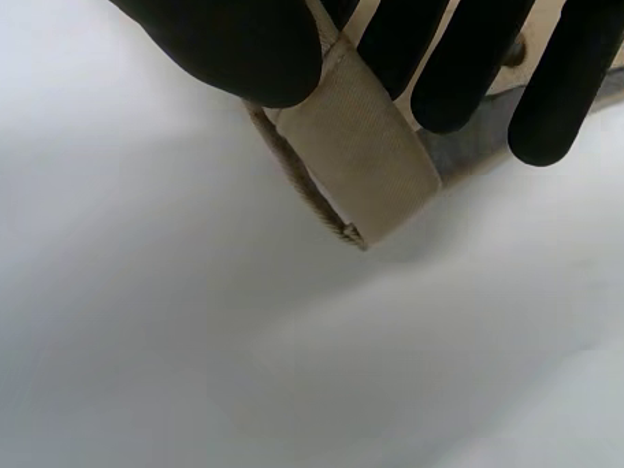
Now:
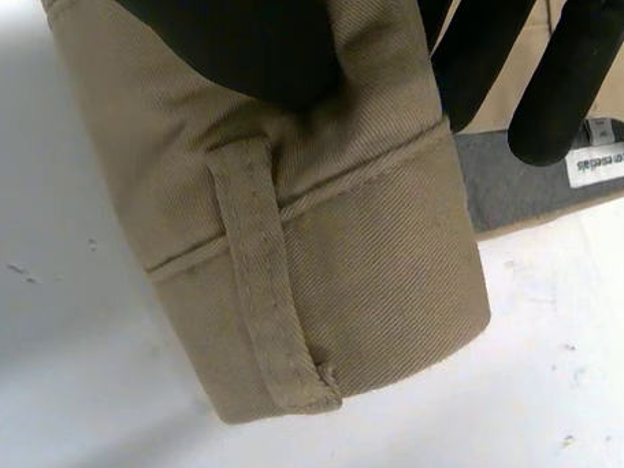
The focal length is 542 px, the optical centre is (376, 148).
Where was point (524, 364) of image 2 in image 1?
[536, 274]
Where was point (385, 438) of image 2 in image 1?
[396, 320]
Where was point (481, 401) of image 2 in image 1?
[490, 300]
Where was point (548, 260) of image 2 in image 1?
[558, 185]
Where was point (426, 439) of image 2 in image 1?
[436, 326]
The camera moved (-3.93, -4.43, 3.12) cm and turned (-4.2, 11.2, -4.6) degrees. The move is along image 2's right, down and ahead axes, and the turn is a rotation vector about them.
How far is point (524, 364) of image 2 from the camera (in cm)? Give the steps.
Same point in image 1: (536, 274)
Lens distortion: small
With the camera's turn undone = (536, 274) rotated by (4.2, -11.2, 4.6) degrees = (416, 237)
Parallax in y = 237 - 364 = -127 px
Pixels from centre = 237 - 148 = 89 px
Depth = (focal length × move down - pixels from centre × move ahead) / parallax = (542 × (-4.43) - 89 × 3.12) / (-127) = (-2401.06 - 277.68) / (-127) = -2678.74 / (-127) = 21.1 cm
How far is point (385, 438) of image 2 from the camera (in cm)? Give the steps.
Same point in image 1: (396, 320)
Lens distortion: small
With the camera's turn undone = (396, 320) rotated by (4.2, -11.2, 4.6) degrees = (278, 276)
Parallax in y = 276 - 438 = -162 px
Pixels from centre = 276 - 148 = 128 px
Depth = (focal length × move down - pixels from centre × move ahead) / parallax = (542 × (-4.43) - 128 × 3.12) / (-162) = (-2401.06 - 399.36) / (-162) = -2800.42 / (-162) = 17.3 cm
